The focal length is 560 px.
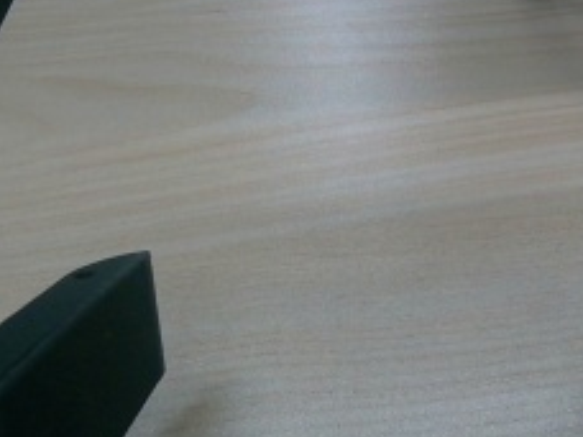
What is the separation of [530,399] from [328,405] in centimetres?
5.1

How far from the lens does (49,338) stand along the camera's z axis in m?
0.074

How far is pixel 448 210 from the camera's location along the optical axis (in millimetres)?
172

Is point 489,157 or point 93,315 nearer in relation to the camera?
point 93,315

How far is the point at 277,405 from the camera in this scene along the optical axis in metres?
0.141

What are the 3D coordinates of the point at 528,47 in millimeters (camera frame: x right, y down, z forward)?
(98, -72, 220)

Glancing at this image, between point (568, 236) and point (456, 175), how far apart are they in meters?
0.042

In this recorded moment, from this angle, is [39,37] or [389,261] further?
[39,37]

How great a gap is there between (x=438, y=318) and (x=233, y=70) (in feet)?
0.441

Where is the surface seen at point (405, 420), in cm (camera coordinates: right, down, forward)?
(2.8, 5.0, 13.3)

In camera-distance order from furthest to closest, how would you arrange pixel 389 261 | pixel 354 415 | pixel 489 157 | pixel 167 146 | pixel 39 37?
1. pixel 39 37
2. pixel 167 146
3. pixel 489 157
4. pixel 389 261
5. pixel 354 415

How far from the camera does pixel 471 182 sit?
0.585ft

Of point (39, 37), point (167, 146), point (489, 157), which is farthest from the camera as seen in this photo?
point (39, 37)

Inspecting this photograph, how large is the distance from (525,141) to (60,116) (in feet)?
0.563

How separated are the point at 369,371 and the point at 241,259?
0.052 m

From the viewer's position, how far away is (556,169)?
0.581 ft

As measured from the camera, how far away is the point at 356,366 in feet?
0.472

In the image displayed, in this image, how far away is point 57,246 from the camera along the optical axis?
183 mm

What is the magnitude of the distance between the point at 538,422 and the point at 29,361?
0.369ft

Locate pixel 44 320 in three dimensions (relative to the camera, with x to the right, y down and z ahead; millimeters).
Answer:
(-32, 14, 79)

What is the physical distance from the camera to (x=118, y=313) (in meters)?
0.089

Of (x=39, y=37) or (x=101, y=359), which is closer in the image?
(x=101, y=359)

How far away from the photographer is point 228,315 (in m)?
0.159
